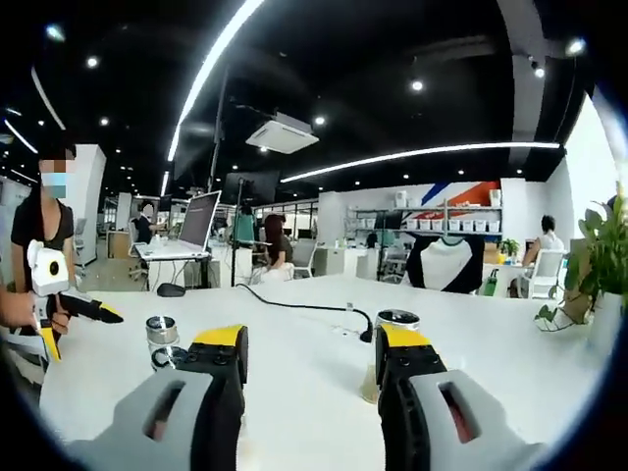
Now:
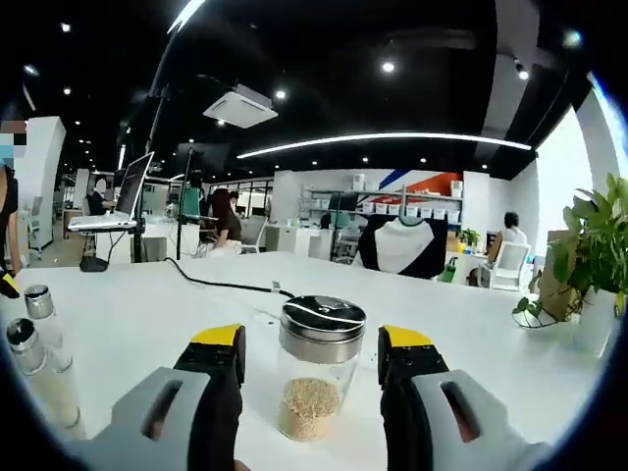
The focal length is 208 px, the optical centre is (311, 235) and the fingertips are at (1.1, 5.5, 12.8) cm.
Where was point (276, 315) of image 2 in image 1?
[351, 329]
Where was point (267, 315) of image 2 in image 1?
[342, 329]
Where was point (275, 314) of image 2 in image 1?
[350, 328]
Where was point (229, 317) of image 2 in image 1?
[313, 332]
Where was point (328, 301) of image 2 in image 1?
[401, 312]
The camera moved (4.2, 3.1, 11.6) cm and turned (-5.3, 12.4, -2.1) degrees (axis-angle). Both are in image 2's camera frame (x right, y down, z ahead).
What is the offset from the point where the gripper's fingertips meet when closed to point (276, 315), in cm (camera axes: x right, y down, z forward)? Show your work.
In image 1: (351, 329)
Lens distortion: too large to triangulate
Depth by eye: about 35.4 cm
Right of the camera: about -6.4 cm
Down from the camera: about 14.6 cm
From the fingertips = (right, down, depth) - fingertips = (-6.4, 14.6, 35.4) - (1.1, 5.5, 12.8) = (-7.5, 9.1, 22.6) cm
Between the fingers? no
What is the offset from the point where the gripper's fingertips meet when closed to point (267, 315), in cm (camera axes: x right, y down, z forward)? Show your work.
In image 1: (342, 329)
Lens distortion: too large to triangulate
Depth by eye: about 34.8 cm
Right of the camera: about -7.9 cm
Down from the camera: about 14.5 cm
From the fingertips = (right, down, depth) - fingertips = (-7.9, 14.5, 34.8) - (1.1, 5.5, 12.8) = (-9.0, 9.0, 22.0) cm
Between the fingers? no
